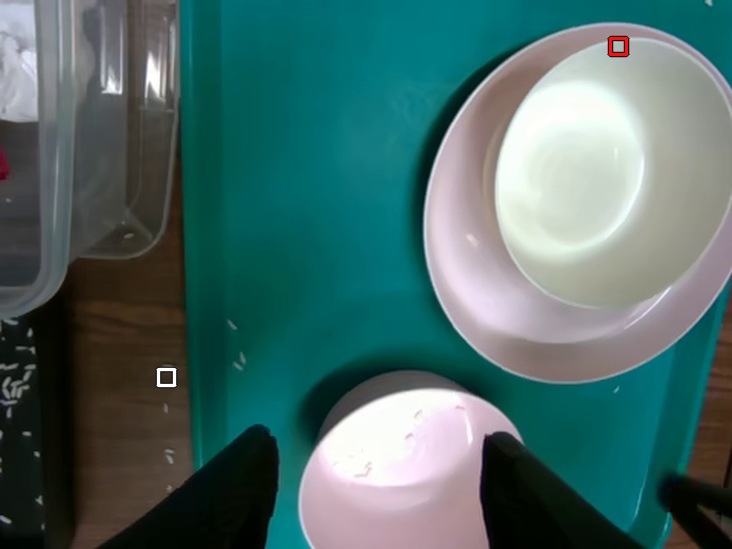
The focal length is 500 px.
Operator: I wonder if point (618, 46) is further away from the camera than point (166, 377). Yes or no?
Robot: No.
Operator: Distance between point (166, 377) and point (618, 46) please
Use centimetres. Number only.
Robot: 27.3
